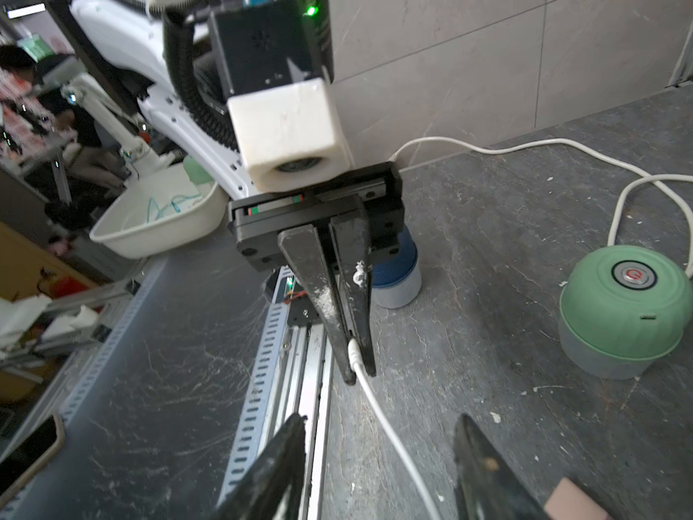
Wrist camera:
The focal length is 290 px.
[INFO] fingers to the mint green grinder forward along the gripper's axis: 5.1 inches.
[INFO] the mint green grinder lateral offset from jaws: 7.5 inches right.
